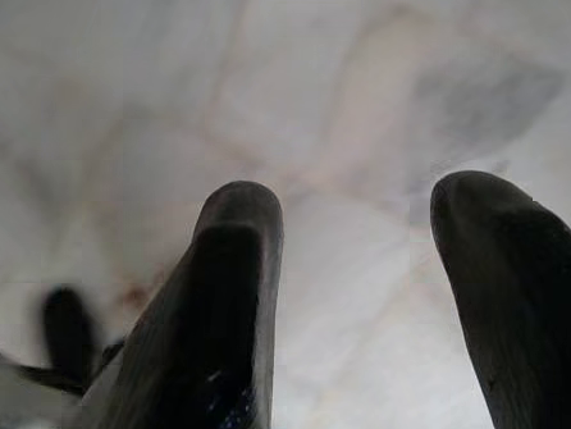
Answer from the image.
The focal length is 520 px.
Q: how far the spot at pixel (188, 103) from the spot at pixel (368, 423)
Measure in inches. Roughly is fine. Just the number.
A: 18
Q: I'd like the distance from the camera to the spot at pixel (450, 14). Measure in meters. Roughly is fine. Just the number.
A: 0.63
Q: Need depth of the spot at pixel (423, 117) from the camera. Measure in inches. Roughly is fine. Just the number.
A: 25
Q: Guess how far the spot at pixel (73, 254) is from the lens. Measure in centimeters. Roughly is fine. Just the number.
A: 64
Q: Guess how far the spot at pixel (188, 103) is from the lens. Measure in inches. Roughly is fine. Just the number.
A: 25
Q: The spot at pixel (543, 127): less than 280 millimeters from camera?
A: no
